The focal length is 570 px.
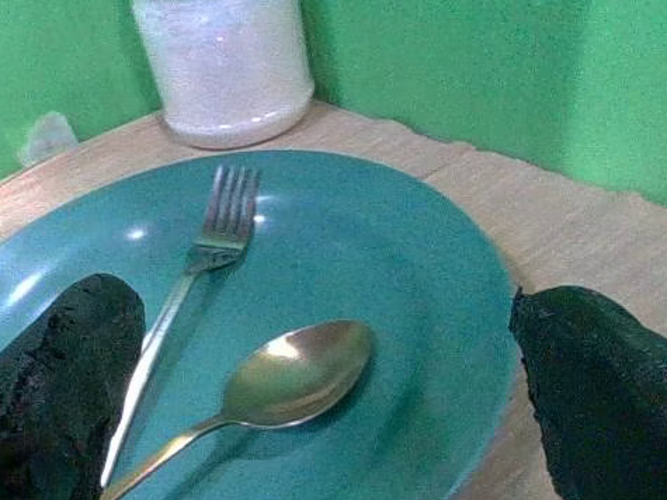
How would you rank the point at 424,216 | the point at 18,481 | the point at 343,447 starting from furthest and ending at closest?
1. the point at 424,216
2. the point at 343,447
3. the point at 18,481

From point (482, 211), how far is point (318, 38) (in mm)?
188

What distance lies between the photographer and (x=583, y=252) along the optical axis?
25.8cm

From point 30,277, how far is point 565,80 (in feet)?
0.868

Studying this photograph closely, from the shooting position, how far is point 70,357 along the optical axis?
0.071 metres

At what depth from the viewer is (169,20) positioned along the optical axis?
33.8cm

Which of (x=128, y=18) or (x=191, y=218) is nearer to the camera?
(x=191, y=218)

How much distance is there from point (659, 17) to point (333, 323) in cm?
17.5

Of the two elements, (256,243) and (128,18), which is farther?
(128,18)

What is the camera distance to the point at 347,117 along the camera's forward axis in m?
0.398

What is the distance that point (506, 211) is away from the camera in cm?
28.6

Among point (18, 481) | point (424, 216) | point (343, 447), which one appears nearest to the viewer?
point (18, 481)

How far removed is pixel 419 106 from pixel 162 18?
164 mm

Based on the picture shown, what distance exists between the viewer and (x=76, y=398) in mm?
71

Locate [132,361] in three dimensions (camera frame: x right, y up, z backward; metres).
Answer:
(-0.034, -0.019, -0.094)

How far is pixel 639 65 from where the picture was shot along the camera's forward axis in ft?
0.810

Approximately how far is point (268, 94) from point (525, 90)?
0.161 meters

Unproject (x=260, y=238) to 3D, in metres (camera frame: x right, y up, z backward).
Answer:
(-0.035, 0.006, -0.270)

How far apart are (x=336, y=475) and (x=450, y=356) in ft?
0.167

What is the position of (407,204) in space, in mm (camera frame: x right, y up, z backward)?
(31, 19, -244)

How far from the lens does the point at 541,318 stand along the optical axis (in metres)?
0.092

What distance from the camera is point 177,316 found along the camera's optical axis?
0.240 m

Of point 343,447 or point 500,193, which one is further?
point 500,193
